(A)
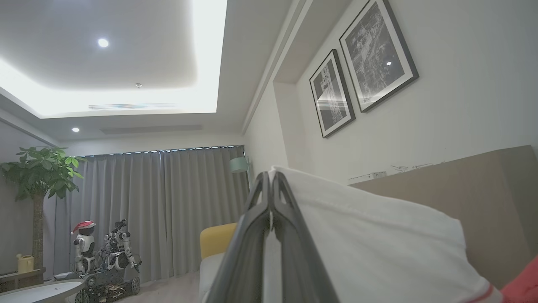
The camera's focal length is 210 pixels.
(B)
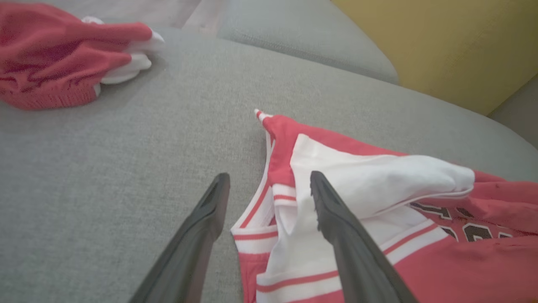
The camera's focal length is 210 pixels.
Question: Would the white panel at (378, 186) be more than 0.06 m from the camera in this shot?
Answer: Yes

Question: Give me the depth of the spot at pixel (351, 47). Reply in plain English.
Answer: Close to 0.59 m.

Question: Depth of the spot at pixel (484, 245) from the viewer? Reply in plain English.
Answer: It's roughly 0.18 m from the lens.

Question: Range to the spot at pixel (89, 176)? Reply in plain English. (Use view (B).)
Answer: 0.14 m, roughly.

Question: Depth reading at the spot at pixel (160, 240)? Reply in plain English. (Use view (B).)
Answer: Somewhere near 0.13 m.

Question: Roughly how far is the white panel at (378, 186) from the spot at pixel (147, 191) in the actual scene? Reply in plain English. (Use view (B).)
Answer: Around 0.16 m.

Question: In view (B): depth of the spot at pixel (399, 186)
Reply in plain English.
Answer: About 0.14 m.

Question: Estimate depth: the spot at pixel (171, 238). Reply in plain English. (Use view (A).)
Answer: About 3.37 m from the camera.

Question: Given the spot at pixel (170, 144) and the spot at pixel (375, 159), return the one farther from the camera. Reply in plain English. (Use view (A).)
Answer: the spot at pixel (170, 144)

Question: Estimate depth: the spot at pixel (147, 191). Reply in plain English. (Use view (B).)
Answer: Approximately 0.15 m.

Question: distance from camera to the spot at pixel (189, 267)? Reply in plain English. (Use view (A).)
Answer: The camera is 3.32 m from the spot at pixel (189, 267).

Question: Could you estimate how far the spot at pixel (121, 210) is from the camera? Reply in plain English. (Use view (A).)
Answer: It's 3.28 m away.

